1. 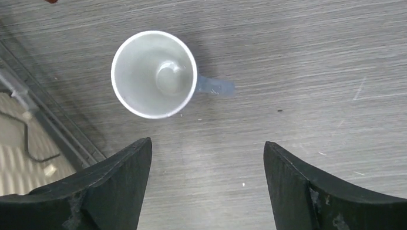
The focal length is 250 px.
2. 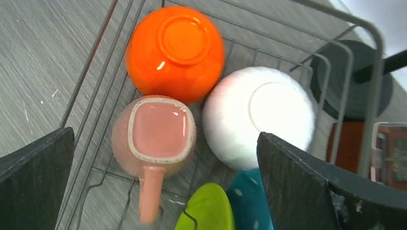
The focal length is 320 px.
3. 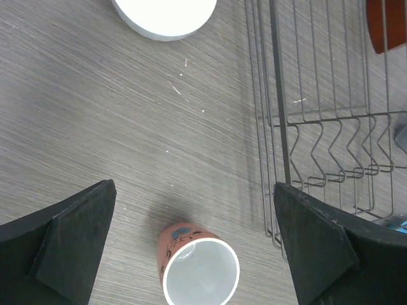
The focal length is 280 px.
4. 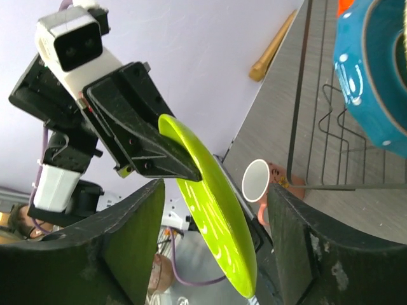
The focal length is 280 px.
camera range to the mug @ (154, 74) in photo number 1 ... 11.0in
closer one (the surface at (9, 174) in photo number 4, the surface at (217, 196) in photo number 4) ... The surface at (217, 196) in photo number 4
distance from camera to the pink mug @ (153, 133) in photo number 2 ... 9.4in
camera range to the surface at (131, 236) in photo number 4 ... 3.6in
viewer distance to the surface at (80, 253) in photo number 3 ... 4.1in
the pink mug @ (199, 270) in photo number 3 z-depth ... 12.3in
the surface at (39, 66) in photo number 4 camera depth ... 11.5in
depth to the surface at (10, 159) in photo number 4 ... 31.3in
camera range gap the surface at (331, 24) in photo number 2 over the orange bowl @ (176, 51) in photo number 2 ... 5.7in
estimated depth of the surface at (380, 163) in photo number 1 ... 10.9in
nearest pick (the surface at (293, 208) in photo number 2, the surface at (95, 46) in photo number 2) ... The surface at (293, 208) in photo number 2
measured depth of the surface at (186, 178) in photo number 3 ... 14.5in
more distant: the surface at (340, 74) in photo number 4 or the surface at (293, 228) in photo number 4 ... The surface at (340, 74) in photo number 4
